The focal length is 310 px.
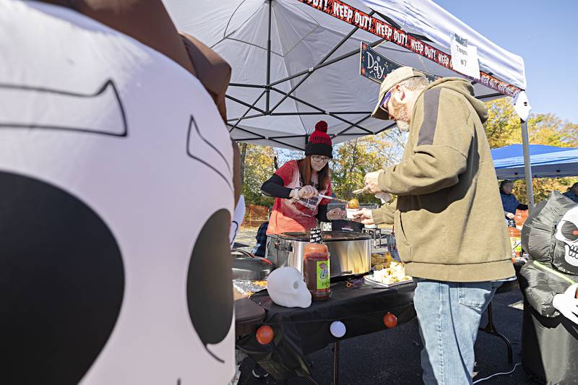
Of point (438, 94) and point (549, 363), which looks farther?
point (549, 363)

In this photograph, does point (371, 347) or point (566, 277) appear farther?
point (371, 347)

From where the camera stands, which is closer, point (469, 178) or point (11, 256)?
point (11, 256)

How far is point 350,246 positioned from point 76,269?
1442mm

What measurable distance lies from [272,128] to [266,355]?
4462 mm

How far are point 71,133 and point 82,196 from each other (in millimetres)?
71

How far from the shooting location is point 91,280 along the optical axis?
1.16ft

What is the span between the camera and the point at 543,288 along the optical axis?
201cm

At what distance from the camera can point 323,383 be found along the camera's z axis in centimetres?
214

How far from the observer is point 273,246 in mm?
1805

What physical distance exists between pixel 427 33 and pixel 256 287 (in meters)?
2.23

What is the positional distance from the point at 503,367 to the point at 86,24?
3.24 metres

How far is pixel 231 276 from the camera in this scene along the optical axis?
599mm

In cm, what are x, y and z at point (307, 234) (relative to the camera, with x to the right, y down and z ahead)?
(11, 25, 187)

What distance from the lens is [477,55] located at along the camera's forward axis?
9.16 feet

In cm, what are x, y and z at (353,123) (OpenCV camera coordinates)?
(105, -113, 505)

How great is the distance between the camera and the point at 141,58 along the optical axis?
0.42 metres

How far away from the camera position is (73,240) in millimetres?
341

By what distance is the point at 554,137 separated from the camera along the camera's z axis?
1271 cm

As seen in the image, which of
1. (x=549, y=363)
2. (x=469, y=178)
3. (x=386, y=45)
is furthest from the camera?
(x=386, y=45)

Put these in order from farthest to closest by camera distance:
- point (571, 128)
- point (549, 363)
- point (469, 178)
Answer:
point (571, 128) → point (549, 363) → point (469, 178)

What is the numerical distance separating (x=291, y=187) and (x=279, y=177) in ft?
0.40

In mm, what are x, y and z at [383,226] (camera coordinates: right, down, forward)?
(4231, 1524, 13922)
